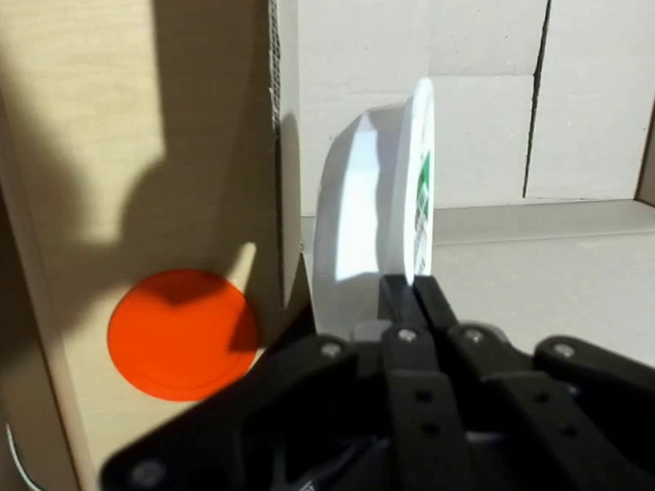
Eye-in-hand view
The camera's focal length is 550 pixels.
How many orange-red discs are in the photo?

There is one orange-red disc.

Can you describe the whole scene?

A black robotic gripper is holding a white container, tipped on its side, with a green marking on it. To the left, an orange-red disc lies on a light wooden surface crossed by shadows. To the right is a pale area that looks like the inside of a cardboard box.

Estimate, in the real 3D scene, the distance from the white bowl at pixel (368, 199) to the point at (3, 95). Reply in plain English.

The real-world distance between the white bowl at pixel (368, 199) and the point at (3, 95) is approximately 0.439 metres.

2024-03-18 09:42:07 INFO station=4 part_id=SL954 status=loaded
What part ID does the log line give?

SL954

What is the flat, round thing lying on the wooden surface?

It is a plain orange-red disc that looks like a plastic lid.

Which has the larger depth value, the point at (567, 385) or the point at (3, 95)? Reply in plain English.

Of the point at (567, 385) and the point at (3, 95), the one farther from the camera is the point at (3, 95).

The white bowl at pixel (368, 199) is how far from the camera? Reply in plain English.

The range from the camera to the white bowl at pixel (368, 199) is 0.170 metres.

